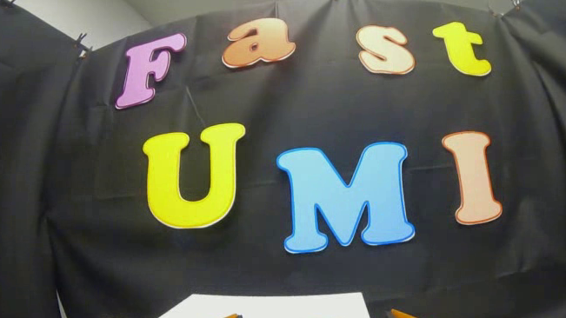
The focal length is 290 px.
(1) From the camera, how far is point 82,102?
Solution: The depth is 84.5 centimeters.
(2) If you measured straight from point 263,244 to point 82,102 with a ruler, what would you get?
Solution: Straight line: 89.8 centimeters.
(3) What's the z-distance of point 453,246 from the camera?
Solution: Close to 60.7 centimeters.
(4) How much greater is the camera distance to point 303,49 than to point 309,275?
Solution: Looks like 17.3 centimeters.
